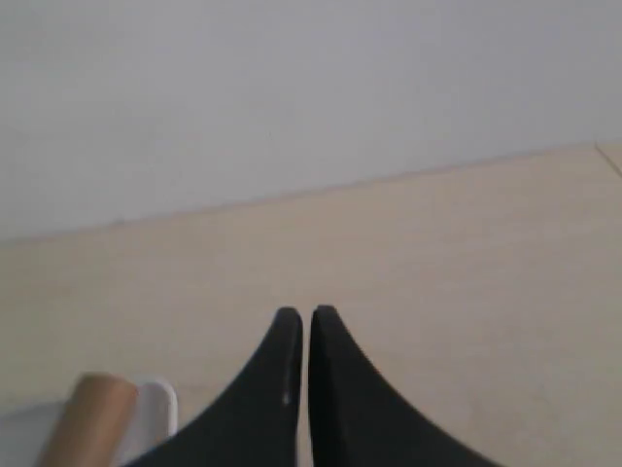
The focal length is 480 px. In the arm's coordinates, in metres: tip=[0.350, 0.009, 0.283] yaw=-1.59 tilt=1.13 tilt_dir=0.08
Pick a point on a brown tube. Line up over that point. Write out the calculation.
Brown tube: pixel (87, 435)
Where the gripper would land: below the picture
Gap right in the picture ~ -0.211 m
Gap up in the picture ~ 0.073 m
Picture right, in the arm's axes = (cos(yaw), sin(yaw)) = (cos(-1.59), sin(-1.59)) = (-0.019, -1.000)
Picture up, in the arm's axes = (-sin(yaw), cos(yaw)) = (1.000, -0.019)
Move = gap right * picture right + gap up * picture up = -0.211 * (-0.019, -1.000) + 0.073 * (1.000, -0.019) = (0.077, 0.210) m
Goal = tip + move = (0.350, 0.009) + (0.077, 0.210) = (0.427, 0.219) m
Distance to move = sqrt(0.077**2 + 0.210**2) = 0.224 m
Already lined up (within 0.02 m)? 0.224 >= 0.02, so no
